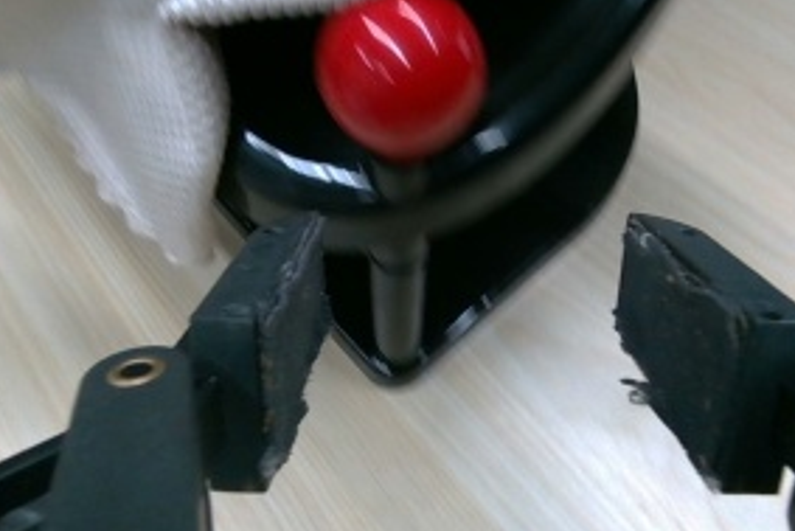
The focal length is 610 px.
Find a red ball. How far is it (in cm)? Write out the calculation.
Pixel: (397, 54)
Edges: (330, 110), (478, 36)
Size in the image = √((478 - 330)² + (110 - 36)²) = 165 px
Physical size ≈ 3.2 cm
Depth = focal length · physical size / size in the image = 610 · 3.2 / 165 = 11.8 cm
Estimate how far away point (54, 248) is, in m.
0.25
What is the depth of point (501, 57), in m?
0.15
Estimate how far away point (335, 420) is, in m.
0.21
